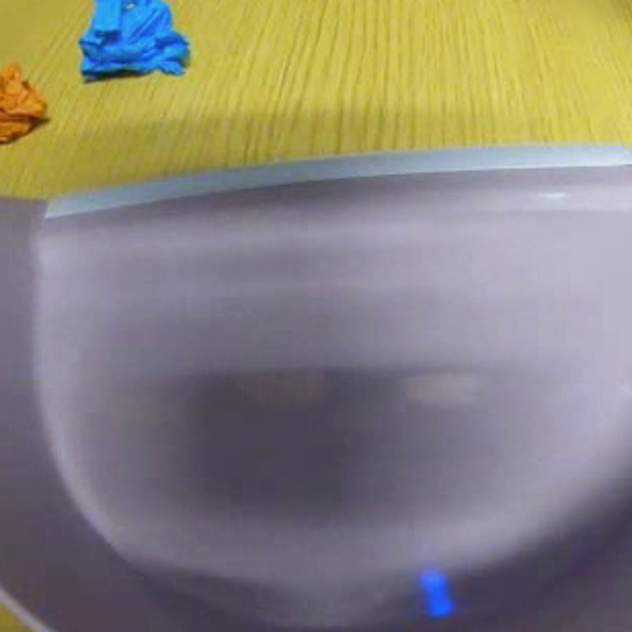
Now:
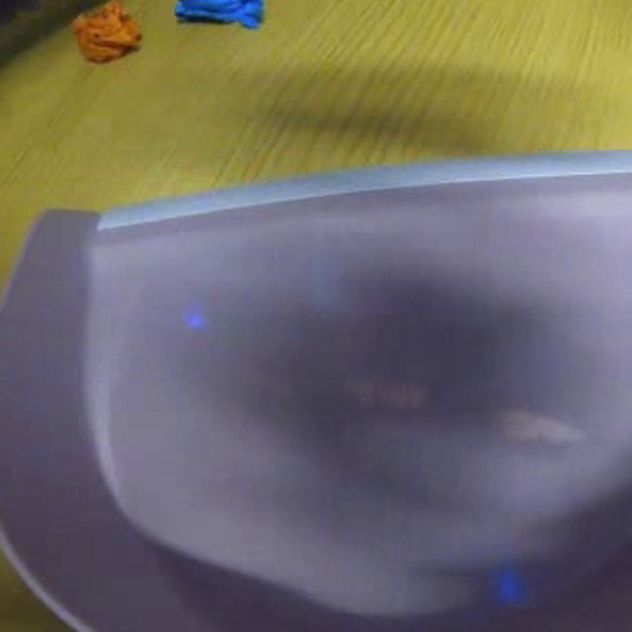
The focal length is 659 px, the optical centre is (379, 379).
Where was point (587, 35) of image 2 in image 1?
[527, 29]
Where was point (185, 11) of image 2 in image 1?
[94, 67]
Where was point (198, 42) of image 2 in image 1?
[116, 100]
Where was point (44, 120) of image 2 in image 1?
out of view
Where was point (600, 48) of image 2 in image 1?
[544, 39]
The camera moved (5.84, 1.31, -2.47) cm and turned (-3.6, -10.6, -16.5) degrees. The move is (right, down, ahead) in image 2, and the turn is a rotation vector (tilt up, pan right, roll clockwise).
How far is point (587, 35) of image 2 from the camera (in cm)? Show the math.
Match in image 1: (527, 29)
Lens distortion: too large to triangulate
Depth: about 21.9 cm
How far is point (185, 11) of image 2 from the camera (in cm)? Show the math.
Match in image 1: (94, 67)
Lens distortion: too large to triangulate
Depth: about 23.3 cm
